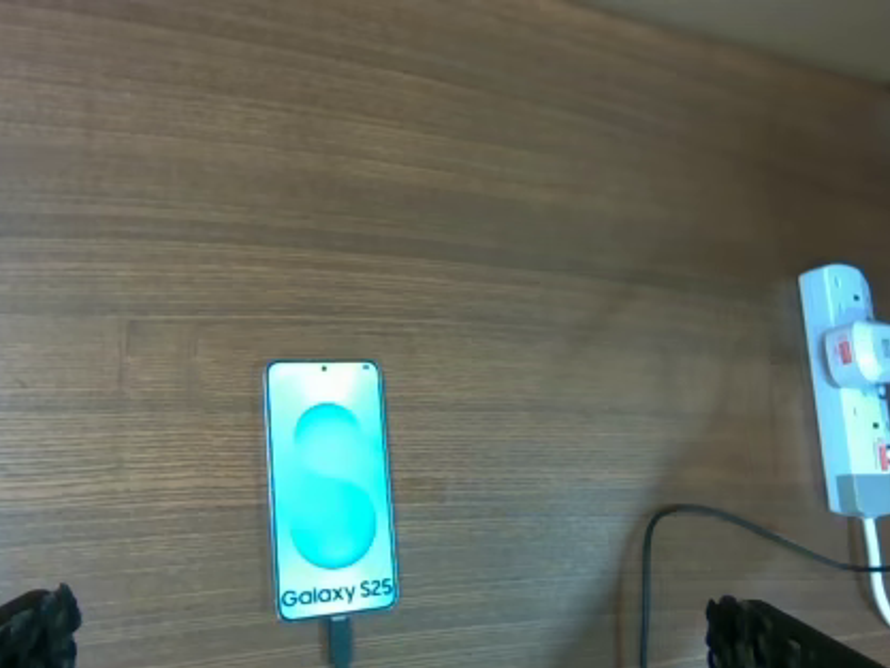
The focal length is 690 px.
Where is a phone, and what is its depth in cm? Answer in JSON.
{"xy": [334, 566], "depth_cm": 38.8}
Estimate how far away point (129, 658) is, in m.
0.35
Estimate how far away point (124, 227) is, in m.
0.39
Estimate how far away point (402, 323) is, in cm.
44.0
